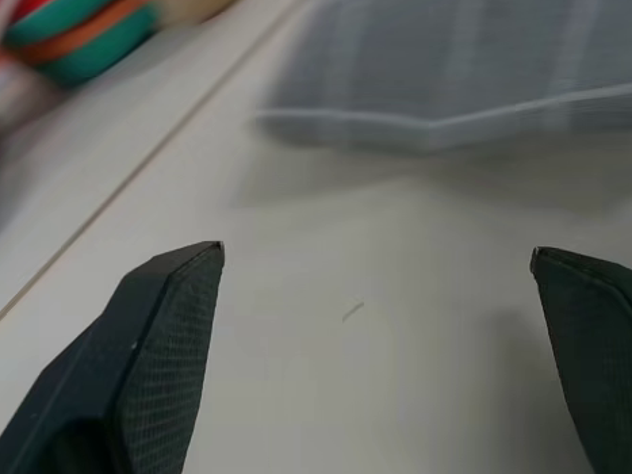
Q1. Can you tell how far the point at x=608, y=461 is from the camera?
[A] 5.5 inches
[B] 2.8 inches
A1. [B]

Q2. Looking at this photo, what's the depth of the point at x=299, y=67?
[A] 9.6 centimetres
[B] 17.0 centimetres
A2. [B]

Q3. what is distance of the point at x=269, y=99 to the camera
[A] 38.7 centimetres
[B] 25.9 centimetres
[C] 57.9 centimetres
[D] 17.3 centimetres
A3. [D]

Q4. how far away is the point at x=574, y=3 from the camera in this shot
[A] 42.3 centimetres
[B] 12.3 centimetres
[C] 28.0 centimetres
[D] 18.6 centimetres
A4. [B]

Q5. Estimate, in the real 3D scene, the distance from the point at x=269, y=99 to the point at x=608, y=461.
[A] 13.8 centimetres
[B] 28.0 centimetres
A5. [A]

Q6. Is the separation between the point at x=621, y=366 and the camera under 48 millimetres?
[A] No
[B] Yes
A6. [A]

